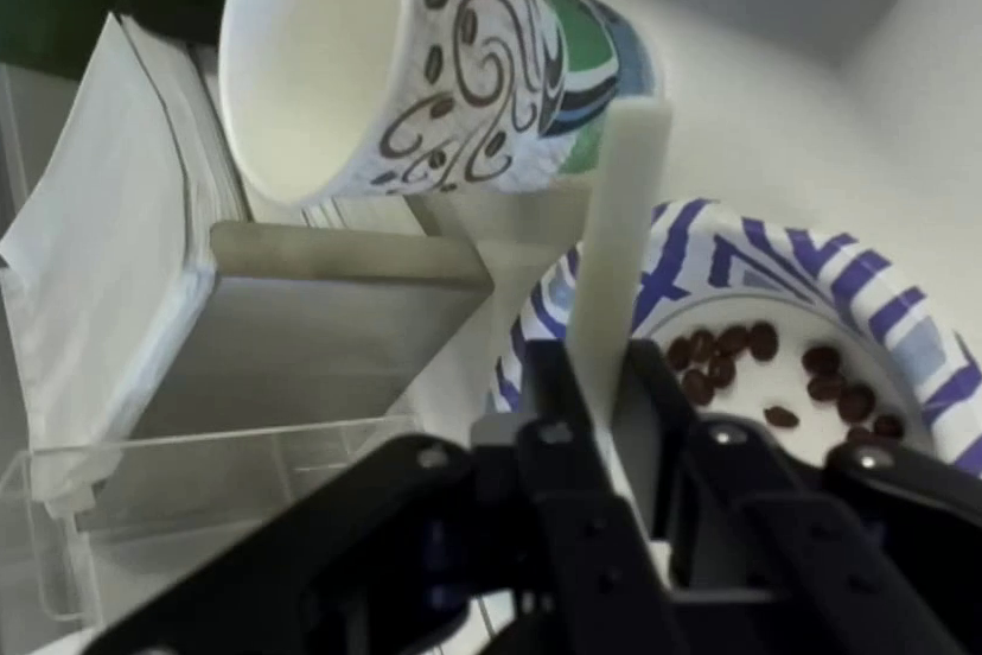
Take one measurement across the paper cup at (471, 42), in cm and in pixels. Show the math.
Physical span ≈ 12.6 cm
Edge pixels: (221, 42), (641, 42)
Span in pixels = 641 − 221 = 420 px
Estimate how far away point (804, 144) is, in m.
0.24
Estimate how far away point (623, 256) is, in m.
0.16
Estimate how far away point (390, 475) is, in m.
0.12
